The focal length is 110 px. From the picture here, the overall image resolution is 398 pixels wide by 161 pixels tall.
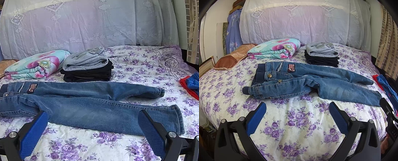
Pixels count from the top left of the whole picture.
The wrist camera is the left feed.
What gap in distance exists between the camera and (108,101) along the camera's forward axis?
1.133 feet

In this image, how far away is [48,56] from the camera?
0.736 metres

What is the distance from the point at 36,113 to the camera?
0.941ft

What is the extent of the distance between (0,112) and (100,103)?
30.6cm

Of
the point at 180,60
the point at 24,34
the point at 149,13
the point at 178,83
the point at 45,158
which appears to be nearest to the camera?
the point at 45,158

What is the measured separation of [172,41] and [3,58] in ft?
6.088

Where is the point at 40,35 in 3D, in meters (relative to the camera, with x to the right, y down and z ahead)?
(-0.557, -0.435, 0.896)

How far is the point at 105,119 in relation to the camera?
273 millimetres

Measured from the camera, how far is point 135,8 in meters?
0.766

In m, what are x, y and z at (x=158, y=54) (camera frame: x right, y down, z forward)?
(0.449, -0.195, 0.746)

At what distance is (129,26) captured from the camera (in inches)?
31.94

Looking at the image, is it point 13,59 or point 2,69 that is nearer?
point 2,69

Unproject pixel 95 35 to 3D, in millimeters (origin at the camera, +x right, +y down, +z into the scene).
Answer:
(-33, -379, 893)

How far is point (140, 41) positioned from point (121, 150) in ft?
2.860

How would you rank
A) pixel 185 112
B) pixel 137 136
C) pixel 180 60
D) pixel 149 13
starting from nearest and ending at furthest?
1. pixel 137 136
2. pixel 185 112
3. pixel 180 60
4. pixel 149 13

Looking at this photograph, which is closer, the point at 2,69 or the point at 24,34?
the point at 2,69

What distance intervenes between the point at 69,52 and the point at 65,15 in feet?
1.158

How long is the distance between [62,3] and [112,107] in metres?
1.002

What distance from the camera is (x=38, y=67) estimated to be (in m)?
0.597

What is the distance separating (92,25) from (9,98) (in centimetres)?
84.6

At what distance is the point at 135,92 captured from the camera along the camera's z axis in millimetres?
356

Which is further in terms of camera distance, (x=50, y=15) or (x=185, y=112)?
(x=50, y=15)

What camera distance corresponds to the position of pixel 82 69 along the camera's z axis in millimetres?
560
